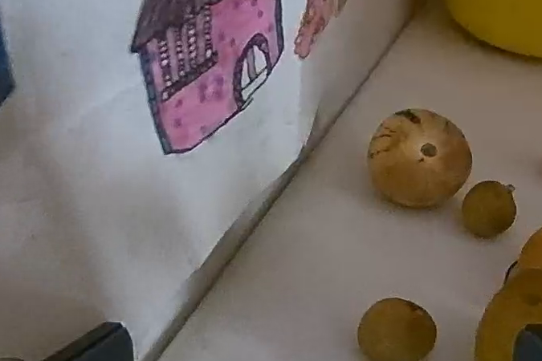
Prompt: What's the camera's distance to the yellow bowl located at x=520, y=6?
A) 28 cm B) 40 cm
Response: B)

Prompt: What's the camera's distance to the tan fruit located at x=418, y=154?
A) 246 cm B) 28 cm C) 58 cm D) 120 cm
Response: B)

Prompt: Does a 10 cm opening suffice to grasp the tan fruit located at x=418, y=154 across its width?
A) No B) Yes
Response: B)

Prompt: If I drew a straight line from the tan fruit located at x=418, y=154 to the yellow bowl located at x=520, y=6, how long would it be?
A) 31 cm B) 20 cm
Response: B)

